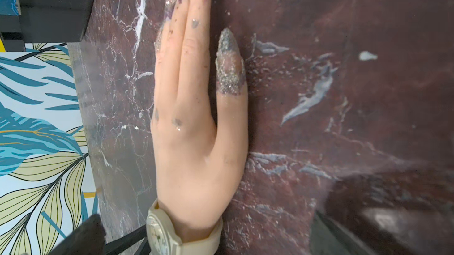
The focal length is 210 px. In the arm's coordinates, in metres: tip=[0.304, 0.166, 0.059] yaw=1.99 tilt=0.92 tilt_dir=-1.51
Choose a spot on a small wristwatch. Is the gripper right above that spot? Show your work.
Small wristwatch: pixel (173, 253)
Spot straight below the gripper: (271, 185)
Gap right in the picture ≈ -0.037 m
Gap up in the picture ≈ -0.045 m
Picture right, in the arm's axes = (cos(yaw), sin(yaw)) = (cos(1.99), sin(1.99)) = (-0.407, 0.913)
Picture up, in the arm's axes = (-sin(yaw), cos(yaw)) = (-0.913, -0.407)
Move = gap right × picture right + gap up × picture up = -0.037 × (-0.407, 0.913) + (-0.045) × (-0.913, -0.407) = (0.056, -0.015) m
Target = tip + move = (0.304, 0.166) + (0.056, -0.015) = (0.360, 0.151) m
Distance to move = √(0.056² + (-0.015)²) = 0.058 m
Lined up (within 0.02 m)? 0.058 ≥ 0.02, so no
